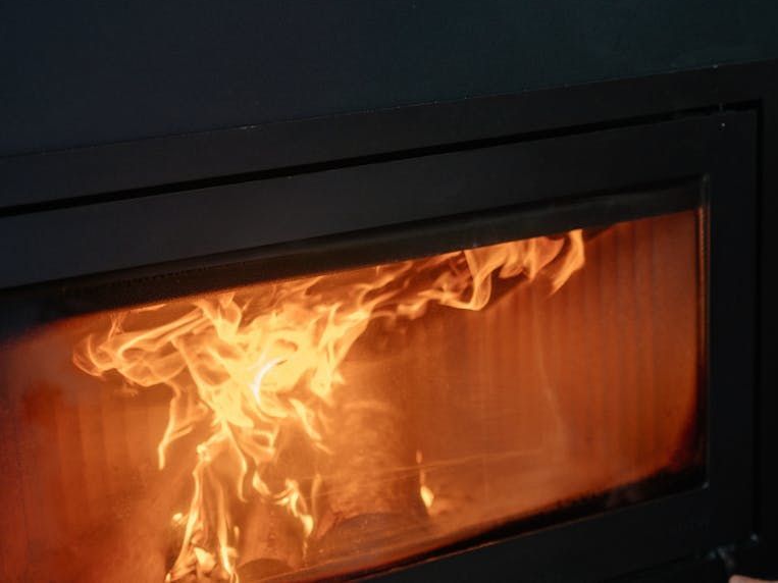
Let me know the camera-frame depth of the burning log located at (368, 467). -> 180 centimeters
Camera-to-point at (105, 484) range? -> 171 centimeters
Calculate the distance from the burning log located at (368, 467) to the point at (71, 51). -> 48 centimeters
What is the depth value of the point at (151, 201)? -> 163 centimeters
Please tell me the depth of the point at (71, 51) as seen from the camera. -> 159 centimeters
